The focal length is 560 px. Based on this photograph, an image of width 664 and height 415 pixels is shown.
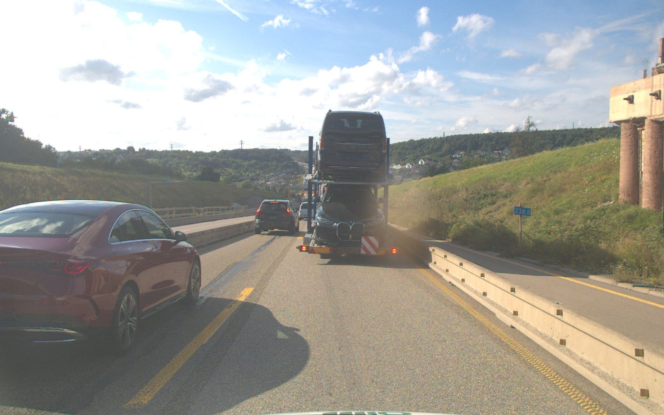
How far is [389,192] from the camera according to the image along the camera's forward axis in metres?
17.4

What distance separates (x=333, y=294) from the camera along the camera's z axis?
9329 millimetres

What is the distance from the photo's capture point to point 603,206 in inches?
826

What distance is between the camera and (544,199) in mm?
27104

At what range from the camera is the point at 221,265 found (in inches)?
529

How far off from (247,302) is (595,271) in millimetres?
7889

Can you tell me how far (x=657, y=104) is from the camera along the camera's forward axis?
18.1m

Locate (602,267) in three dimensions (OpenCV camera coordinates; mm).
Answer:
(5938, 1360, 12497)

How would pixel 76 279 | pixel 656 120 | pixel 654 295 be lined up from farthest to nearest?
pixel 656 120
pixel 654 295
pixel 76 279

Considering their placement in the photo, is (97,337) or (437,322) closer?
(97,337)

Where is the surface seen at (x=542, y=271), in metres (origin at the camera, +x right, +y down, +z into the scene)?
(4.72, 1.48, 12.87)

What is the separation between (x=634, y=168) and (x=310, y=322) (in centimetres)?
1722

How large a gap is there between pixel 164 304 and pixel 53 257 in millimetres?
2507

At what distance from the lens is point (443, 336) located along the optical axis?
6465mm

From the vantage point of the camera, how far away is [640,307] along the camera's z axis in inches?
335

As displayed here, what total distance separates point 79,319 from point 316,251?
9642 mm

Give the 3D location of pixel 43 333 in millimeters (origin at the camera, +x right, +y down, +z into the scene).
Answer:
(-2191, 921, 4162)

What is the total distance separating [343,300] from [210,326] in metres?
2.63

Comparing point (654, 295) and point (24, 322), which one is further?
point (654, 295)

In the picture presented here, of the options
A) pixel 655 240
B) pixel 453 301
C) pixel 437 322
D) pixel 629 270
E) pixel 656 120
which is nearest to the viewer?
pixel 437 322

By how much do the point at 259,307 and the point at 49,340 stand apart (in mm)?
4139

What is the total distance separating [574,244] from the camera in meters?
14.4
